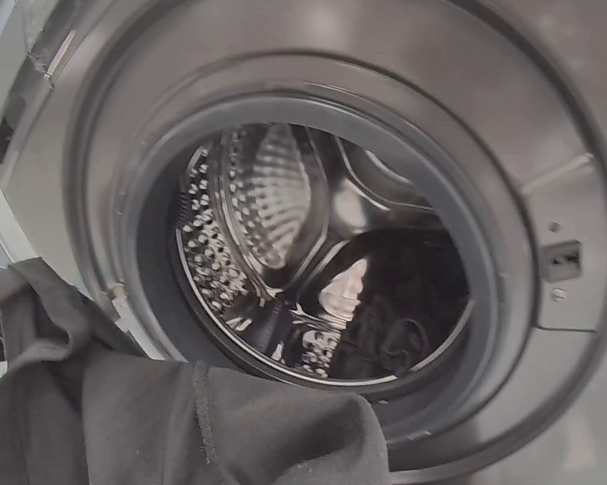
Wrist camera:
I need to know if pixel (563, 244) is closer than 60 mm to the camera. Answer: No
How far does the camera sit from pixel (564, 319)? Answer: Pixel (564, 319) sits about 157 mm away.
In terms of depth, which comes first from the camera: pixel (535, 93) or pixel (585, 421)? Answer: Pretty sure it's pixel (535, 93).
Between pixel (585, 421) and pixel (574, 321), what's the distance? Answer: I'd say 100 mm.
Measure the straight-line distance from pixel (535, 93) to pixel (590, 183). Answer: It comes to 52 mm.
